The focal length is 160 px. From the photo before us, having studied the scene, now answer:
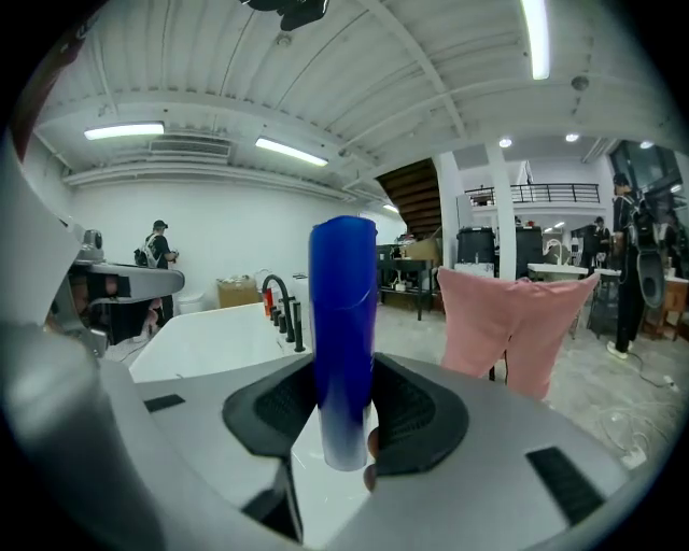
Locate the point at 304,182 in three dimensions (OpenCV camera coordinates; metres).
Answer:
(-0.917, -1.869, 3.101)

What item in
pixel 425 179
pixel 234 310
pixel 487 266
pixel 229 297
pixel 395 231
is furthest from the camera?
pixel 395 231

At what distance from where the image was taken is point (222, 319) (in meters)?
1.032

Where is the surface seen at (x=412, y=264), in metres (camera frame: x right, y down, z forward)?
(0.941, -0.101, 2.250)

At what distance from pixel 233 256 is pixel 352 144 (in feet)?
9.730

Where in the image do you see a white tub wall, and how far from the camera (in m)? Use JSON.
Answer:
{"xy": [214, 334], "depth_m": 0.977}

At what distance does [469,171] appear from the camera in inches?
207.61

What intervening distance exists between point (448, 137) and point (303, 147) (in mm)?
2454

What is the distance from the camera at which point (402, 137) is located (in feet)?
7.079

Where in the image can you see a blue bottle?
(342, 313)

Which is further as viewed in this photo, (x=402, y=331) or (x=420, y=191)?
(x=420, y=191)

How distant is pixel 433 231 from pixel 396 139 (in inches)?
100.78

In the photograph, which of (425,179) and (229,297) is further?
(425,179)

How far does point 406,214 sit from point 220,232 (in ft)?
14.135

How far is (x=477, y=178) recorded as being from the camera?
17.211 feet

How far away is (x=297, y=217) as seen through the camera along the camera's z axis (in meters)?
3.552

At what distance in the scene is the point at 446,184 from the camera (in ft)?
8.187

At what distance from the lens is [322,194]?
3.805 meters

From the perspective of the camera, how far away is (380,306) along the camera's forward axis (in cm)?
286.2
